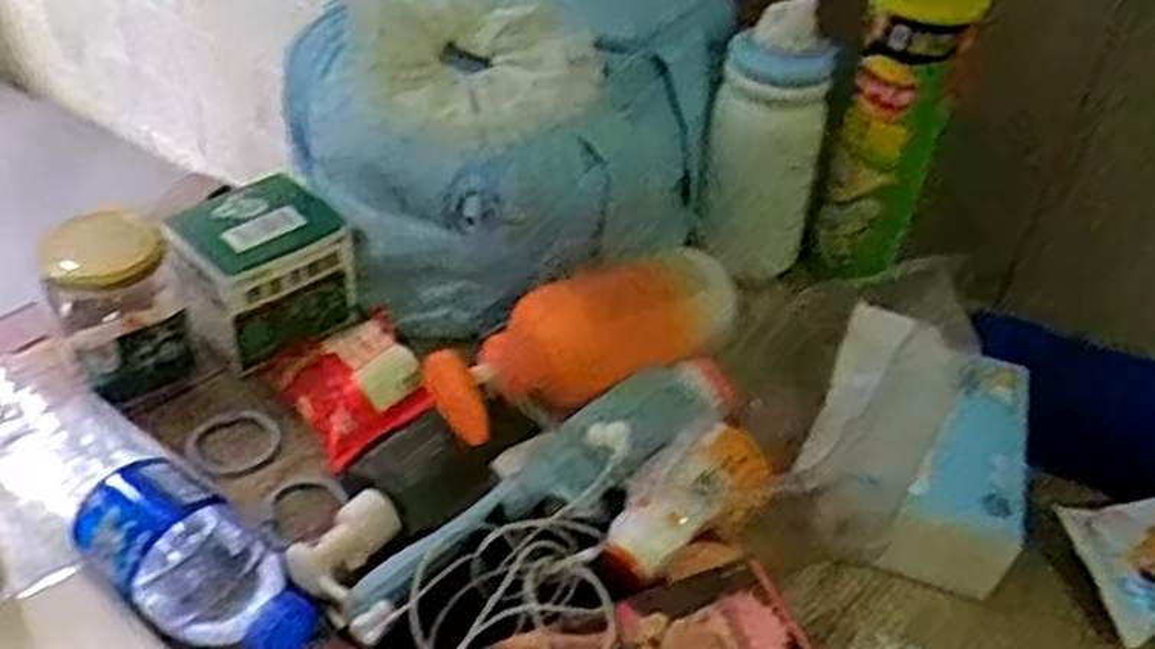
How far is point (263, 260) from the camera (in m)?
0.627
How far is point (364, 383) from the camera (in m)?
0.612
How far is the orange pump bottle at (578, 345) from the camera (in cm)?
61.6
